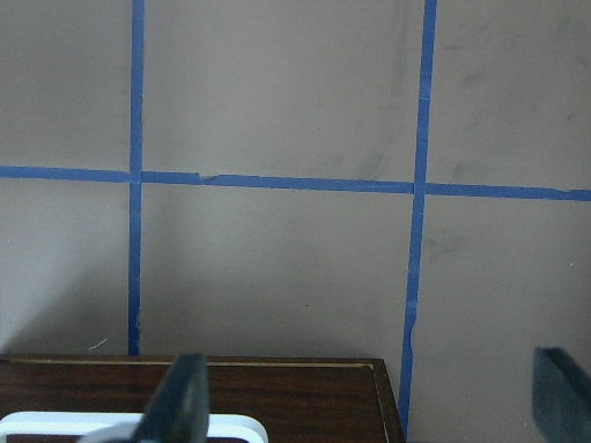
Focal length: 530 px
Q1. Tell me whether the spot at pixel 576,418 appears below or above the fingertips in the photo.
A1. In the photo, the spot at pixel 576,418 is below the fingertips.

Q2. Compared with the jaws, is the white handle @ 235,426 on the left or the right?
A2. For the white handle @ 235,426, it's left.

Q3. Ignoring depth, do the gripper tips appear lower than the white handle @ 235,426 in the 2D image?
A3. No.

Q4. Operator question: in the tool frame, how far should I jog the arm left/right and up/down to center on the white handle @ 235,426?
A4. You'd move 66 millimetres to the left and 107 millimetres down.

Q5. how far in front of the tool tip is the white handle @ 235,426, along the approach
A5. Close to 143 millimetres.

